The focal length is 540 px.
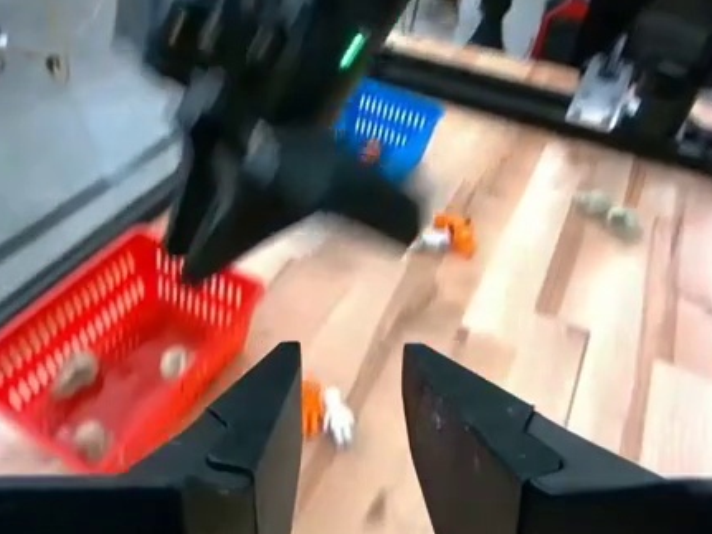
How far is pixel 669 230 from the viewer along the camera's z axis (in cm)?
51.3

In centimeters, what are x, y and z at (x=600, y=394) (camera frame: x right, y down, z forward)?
(16.4, 8.6, 37.6)

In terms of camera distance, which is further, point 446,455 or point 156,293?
point 156,293

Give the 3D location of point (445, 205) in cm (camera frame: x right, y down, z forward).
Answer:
(8.2, -5.7, 51.1)

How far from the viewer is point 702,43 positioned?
498 mm

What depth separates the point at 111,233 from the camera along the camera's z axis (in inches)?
16.57

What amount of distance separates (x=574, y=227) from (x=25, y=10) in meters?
3.495

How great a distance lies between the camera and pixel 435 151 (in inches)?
22.80

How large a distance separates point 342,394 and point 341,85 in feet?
0.664

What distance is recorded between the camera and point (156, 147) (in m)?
2.045

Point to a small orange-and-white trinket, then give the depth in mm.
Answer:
(326,415), 332 mm

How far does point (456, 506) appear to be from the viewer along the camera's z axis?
3.12 inches

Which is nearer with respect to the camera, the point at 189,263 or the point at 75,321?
the point at 189,263

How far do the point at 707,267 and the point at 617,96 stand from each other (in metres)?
0.255

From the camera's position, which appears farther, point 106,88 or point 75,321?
point 106,88

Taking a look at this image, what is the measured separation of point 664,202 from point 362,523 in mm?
433

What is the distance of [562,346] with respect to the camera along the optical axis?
1.321ft

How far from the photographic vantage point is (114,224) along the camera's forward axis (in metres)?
0.430
